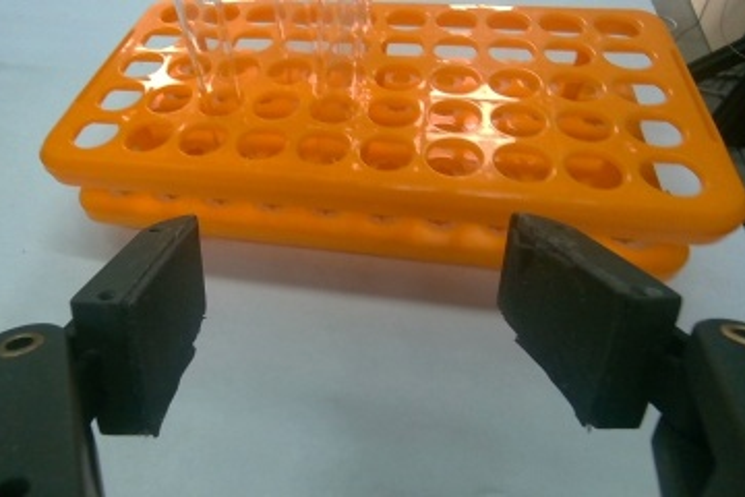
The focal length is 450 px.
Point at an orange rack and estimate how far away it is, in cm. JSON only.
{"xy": [421, 156], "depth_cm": 15.3}
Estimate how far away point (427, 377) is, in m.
0.159
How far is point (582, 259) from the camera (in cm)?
8.1
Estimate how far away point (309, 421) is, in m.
0.152
